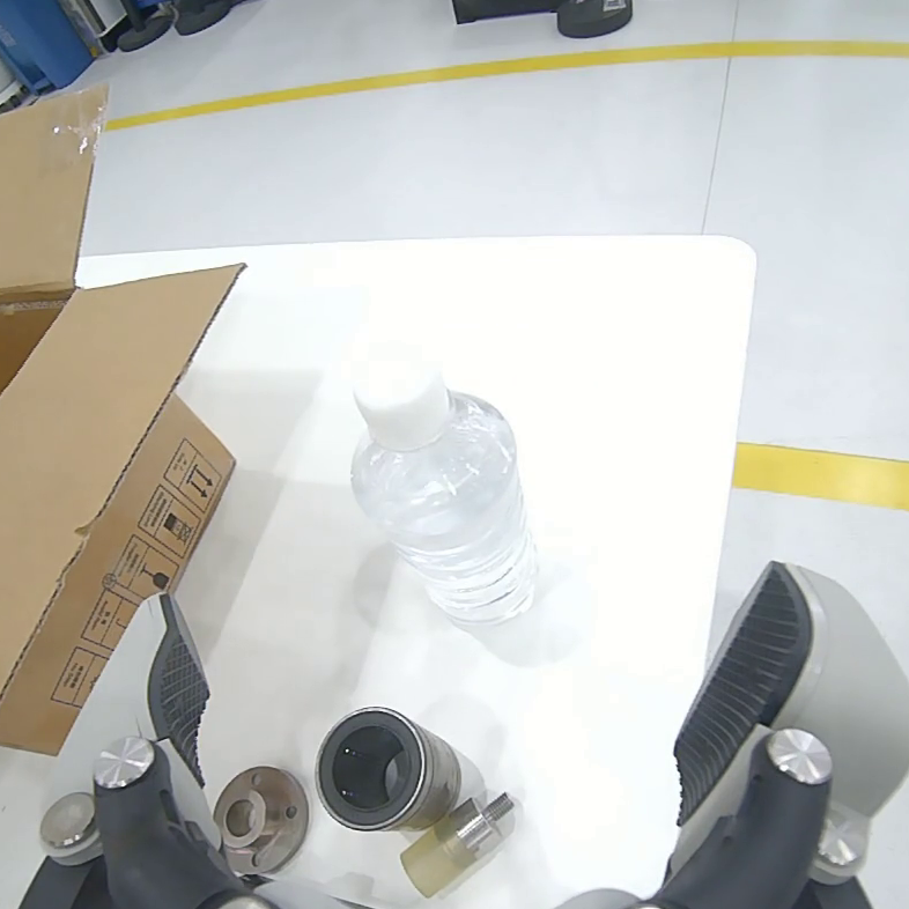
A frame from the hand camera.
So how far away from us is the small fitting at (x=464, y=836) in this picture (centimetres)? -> 25.7 cm
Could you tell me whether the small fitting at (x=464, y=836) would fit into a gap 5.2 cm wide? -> yes
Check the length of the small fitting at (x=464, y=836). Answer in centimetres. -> 5.9 cm
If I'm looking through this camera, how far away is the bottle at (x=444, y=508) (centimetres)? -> 20.8 cm
